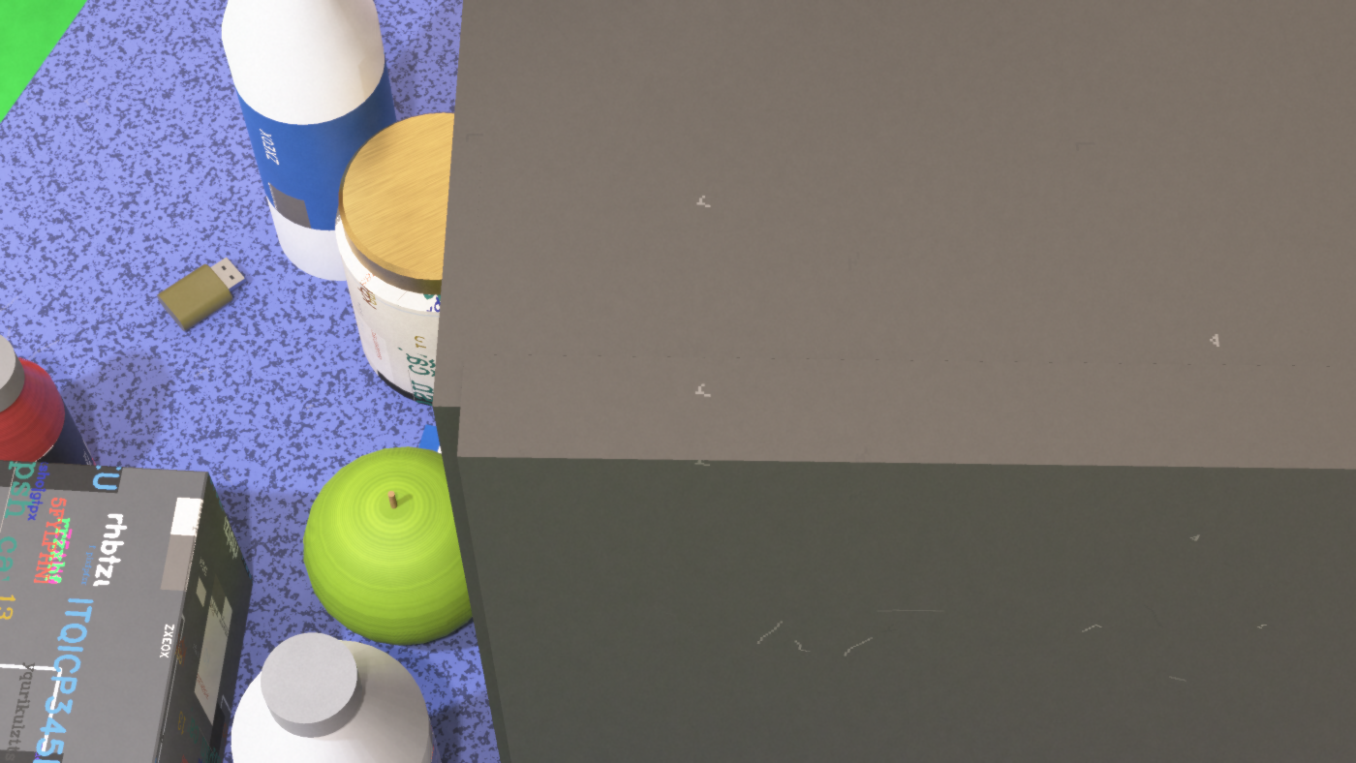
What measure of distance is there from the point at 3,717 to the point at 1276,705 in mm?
508

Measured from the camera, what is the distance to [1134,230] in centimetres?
27.1

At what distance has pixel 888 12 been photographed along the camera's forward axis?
0.944ft

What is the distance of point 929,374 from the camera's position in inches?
10.22

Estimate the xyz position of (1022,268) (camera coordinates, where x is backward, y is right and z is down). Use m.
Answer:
(-0.268, 0.044, -0.014)

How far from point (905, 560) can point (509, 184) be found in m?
0.072

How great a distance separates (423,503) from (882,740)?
18.28 inches

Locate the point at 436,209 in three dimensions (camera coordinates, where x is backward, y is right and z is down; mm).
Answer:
(-809, -93, -66)

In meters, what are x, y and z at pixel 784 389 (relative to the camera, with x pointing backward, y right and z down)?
(-0.258, 0.013, 0.001)

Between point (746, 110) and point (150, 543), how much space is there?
513 mm

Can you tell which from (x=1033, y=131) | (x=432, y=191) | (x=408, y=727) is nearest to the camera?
(x=1033, y=131)

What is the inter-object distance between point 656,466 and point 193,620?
1.732 ft

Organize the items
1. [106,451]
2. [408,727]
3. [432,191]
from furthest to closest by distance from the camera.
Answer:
[106,451] > [432,191] > [408,727]

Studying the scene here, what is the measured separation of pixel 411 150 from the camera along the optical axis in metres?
0.822

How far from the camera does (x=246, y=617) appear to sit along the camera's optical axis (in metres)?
0.836

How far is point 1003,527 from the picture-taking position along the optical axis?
26.9 centimetres

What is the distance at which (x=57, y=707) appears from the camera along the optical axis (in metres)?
0.715

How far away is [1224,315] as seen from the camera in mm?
265

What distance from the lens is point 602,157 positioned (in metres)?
0.275

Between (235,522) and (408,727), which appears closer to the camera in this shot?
(408,727)

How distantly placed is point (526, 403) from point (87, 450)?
24.76 inches

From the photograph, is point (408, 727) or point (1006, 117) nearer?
point (1006, 117)

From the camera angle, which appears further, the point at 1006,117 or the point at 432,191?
the point at 432,191
